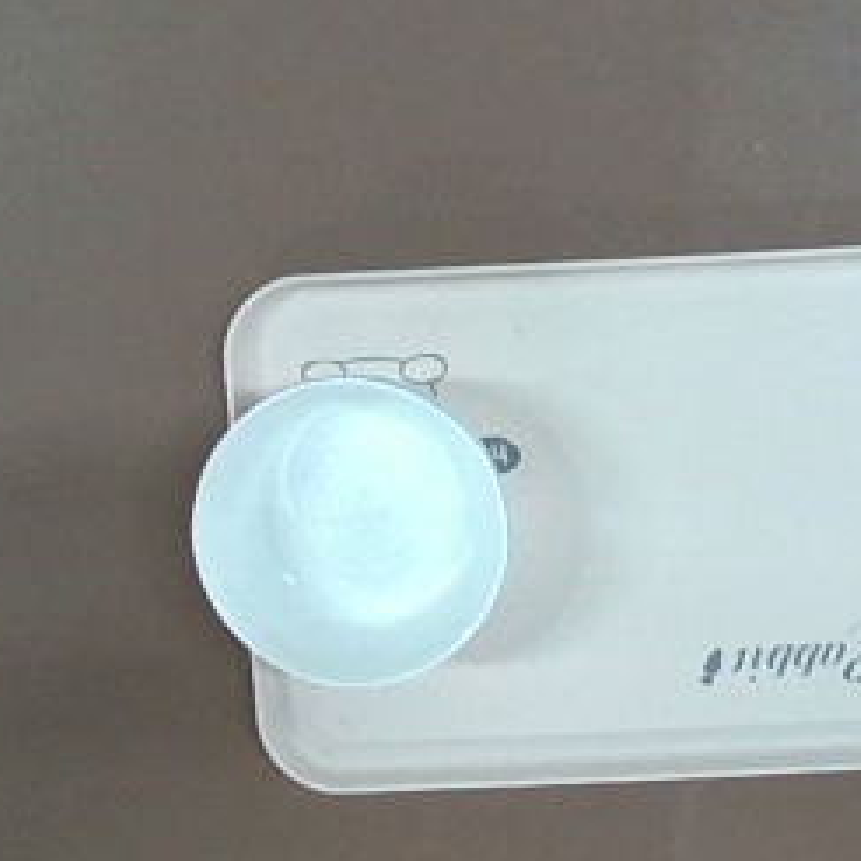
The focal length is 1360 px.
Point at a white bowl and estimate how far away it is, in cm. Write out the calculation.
Position in the image: (348, 533)
Edge pixels: (194, 532), (505, 532)
Size in pixels = 505 - 194 = 311 px
Physical size ~ 11.8 cm
Depth = focal length * physical size / size in pixels = 1360 * 11.8 / 311 = 51.6 cm
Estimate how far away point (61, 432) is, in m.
0.56
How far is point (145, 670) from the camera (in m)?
0.58
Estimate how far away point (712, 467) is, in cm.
56.1
